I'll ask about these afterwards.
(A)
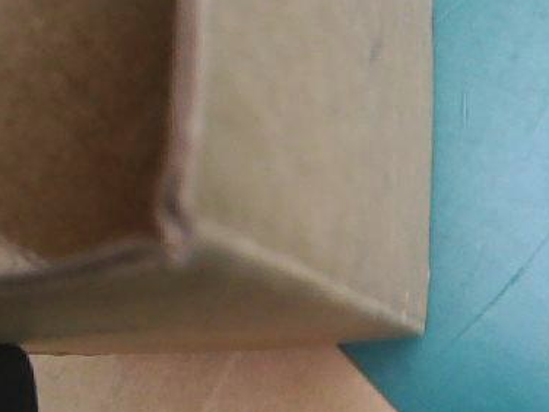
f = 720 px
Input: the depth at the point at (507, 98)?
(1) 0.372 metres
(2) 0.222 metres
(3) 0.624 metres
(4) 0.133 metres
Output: 2
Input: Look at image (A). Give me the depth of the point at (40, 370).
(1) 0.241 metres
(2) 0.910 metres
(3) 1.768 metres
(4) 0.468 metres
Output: 1
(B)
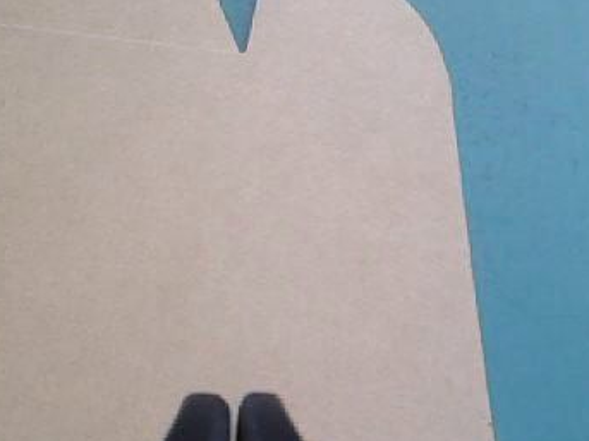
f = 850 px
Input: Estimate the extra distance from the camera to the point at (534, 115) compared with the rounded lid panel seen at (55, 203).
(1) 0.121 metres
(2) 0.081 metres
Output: 2
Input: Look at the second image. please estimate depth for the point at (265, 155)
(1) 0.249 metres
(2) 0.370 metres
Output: 2
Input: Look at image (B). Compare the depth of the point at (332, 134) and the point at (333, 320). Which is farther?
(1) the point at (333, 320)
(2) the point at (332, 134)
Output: 2
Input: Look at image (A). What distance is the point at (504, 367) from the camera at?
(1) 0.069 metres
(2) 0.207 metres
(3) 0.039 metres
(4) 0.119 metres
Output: 2
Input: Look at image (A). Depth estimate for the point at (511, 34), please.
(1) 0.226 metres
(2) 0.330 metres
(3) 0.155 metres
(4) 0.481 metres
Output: 1
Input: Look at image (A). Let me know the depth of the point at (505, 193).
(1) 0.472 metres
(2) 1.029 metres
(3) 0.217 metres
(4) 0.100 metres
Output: 3
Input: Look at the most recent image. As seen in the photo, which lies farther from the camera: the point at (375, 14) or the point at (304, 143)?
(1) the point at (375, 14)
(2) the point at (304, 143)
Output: 1
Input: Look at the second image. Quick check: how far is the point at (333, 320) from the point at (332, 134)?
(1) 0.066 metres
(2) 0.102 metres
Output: 2
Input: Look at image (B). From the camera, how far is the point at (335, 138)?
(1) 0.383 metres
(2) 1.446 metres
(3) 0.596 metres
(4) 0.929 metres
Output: 1
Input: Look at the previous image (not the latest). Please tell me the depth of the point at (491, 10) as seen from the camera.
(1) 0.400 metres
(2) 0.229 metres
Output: 2
